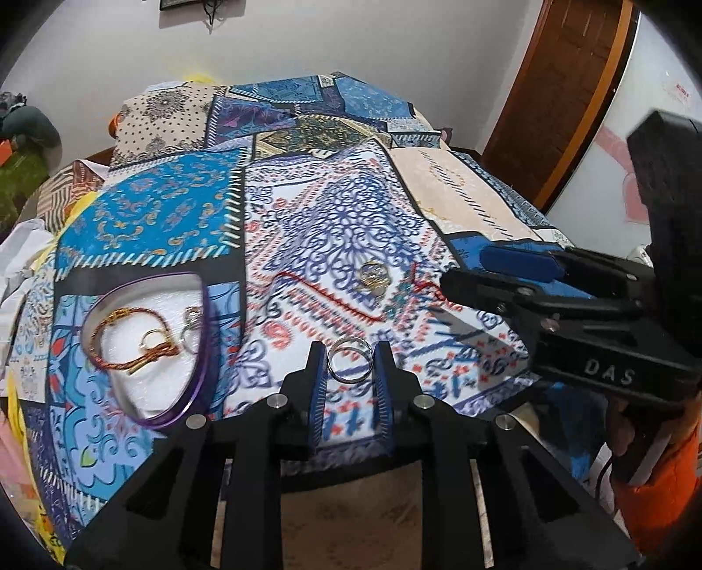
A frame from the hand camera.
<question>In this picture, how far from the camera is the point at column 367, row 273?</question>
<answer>6.6 in</answer>
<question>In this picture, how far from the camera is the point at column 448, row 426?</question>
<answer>2.6 in</answer>
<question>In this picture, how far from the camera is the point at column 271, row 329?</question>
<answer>5.3 in</answer>
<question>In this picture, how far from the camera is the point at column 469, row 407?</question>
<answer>4.2 in</answer>
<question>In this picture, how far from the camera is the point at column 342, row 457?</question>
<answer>3.6 in</answer>
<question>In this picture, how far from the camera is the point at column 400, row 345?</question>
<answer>5.4 in</answer>
